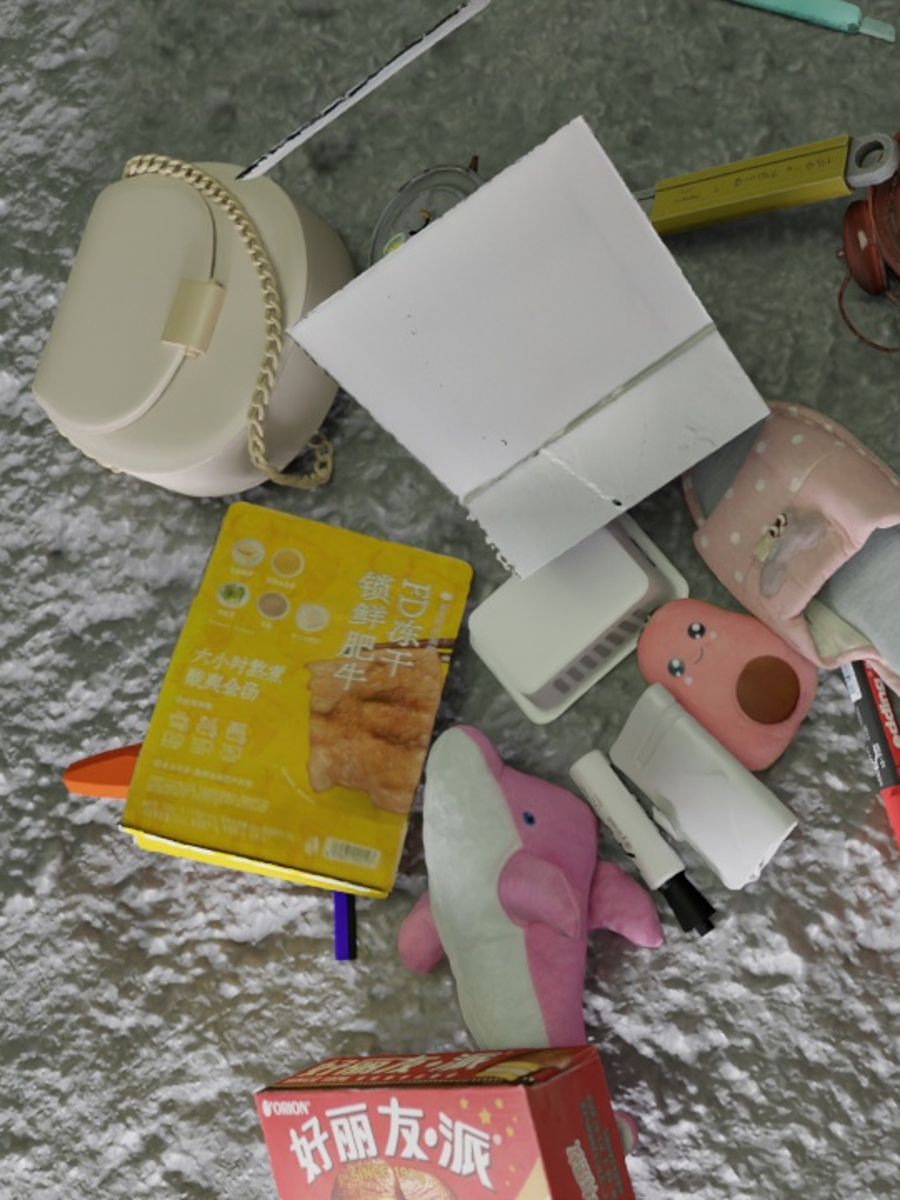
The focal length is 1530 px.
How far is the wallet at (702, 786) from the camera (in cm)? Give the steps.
Edges: (626, 720), (772, 859)
Physical size ~ 11.5 cm
Apparent size = sqrt((772 - 626)**2 + (859 - 720)**2) = 202 px
Depth = focal length * physical size / apparent size = 1530 * 11.5 / 202 = 87.1 cm
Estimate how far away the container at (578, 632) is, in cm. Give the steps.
Edges: (495, 678), (652, 540)
Physical size ~ 12.7 cm
Apparent size = sqrt((652 - 495)**2 + (678 - 540)**2) = 209 px
Depth = focal length * physical size / apparent size = 1530 * 12.7 / 209 = 93.0 cm
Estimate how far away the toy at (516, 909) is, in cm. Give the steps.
Edges: (481, 732), (481, 1050)
Physical size ~ 18.4 cm
Apparent size = 1050 - 732 = 318 px
Depth = focal length * physical size / apparent size = 1530 * 18.4 / 318 = 88.5 cm
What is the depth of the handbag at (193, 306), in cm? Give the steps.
Edges: (188, 161), (188, 496)
Physical size ~ 22.2 cm
Apparent size = 496 - 161 = 335 px
Depth = focal length * physical size / apparent size = 1530 * 22.2 / 335 = 101.4 cm
